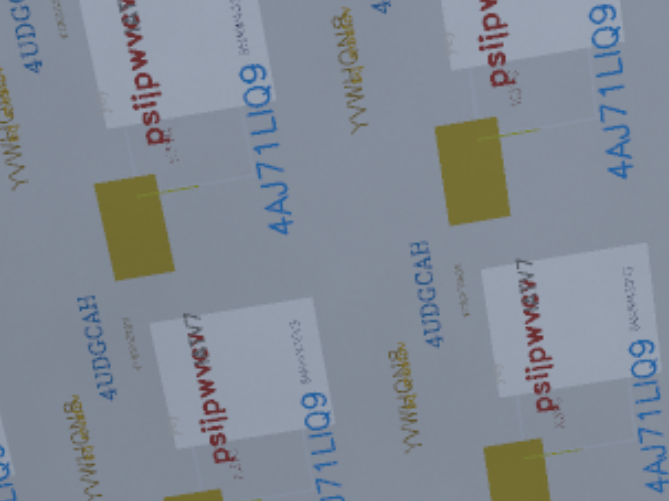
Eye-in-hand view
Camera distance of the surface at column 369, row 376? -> Its depth is about 19 centimeters.
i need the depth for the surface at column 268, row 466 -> About 20 centimeters from the camera.
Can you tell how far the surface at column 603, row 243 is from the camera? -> Approximately 19 centimeters.
